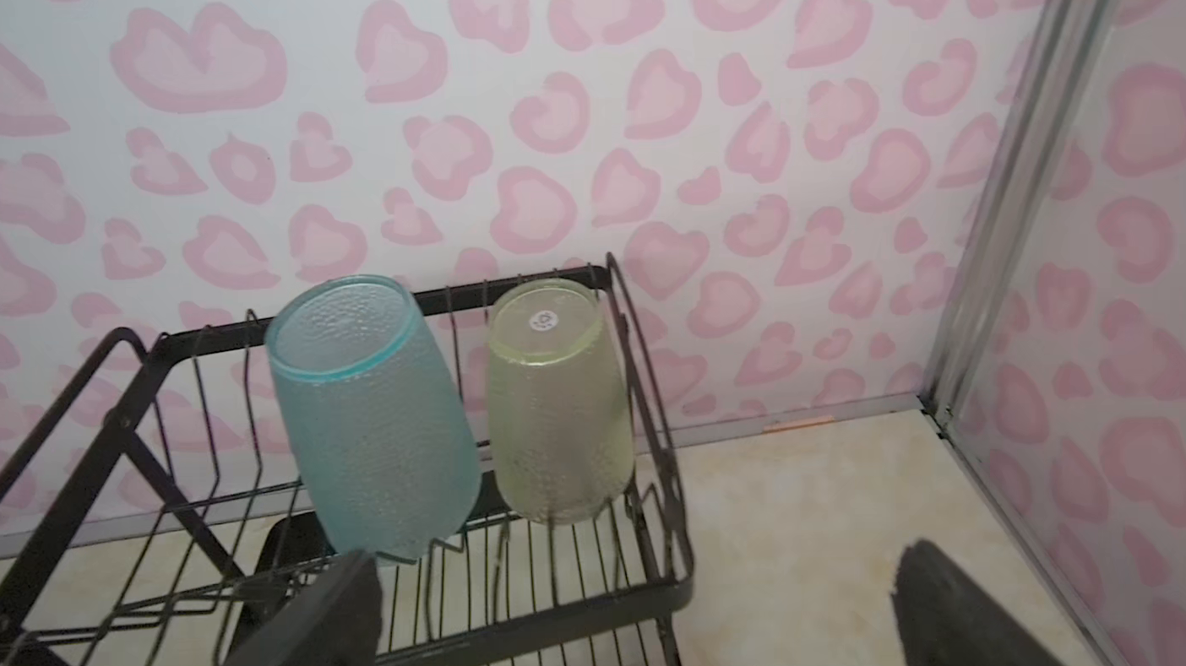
Split the photo with one vertical cut so the yellow-green cup at pixel column 557, row 403 and the upturned teal cup at pixel column 375, row 423 land in different parts: is the upturned teal cup at pixel column 375, row 423 in the right or left part? Left.
To line the yellow-green cup at pixel column 557, row 403 up vertically with the upturned teal cup at pixel column 375, row 423 in the picture, must the yellow-green cup at pixel column 557, row 403 slide to the left? Yes.
